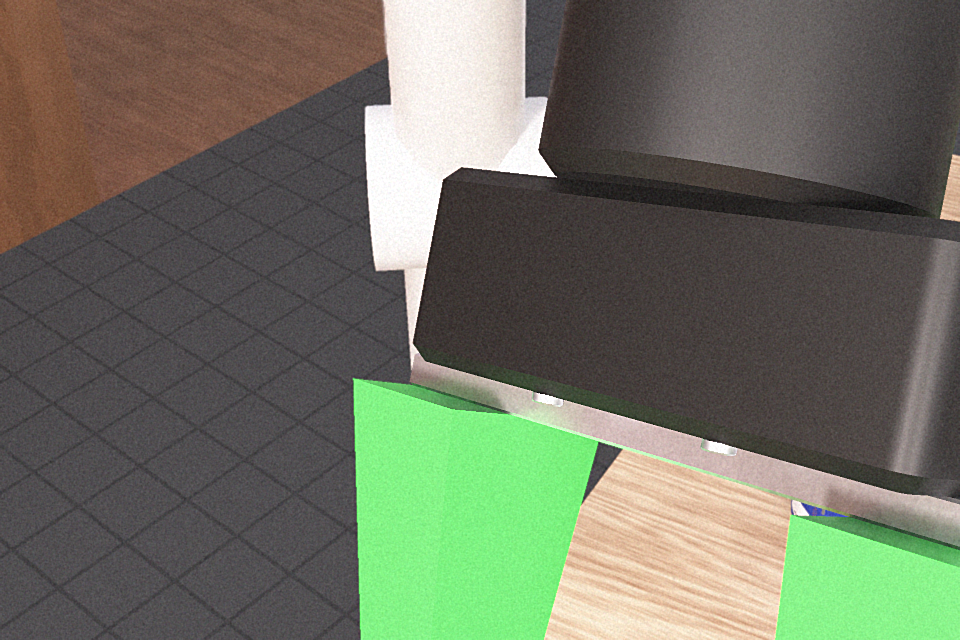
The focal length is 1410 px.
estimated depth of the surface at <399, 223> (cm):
46.2
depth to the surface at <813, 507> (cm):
52.8
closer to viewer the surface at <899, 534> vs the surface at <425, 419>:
surface at <899, 534>
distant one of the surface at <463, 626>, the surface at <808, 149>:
surface at <463, 626>
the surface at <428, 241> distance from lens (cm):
46.8
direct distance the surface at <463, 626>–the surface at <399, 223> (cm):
24.3
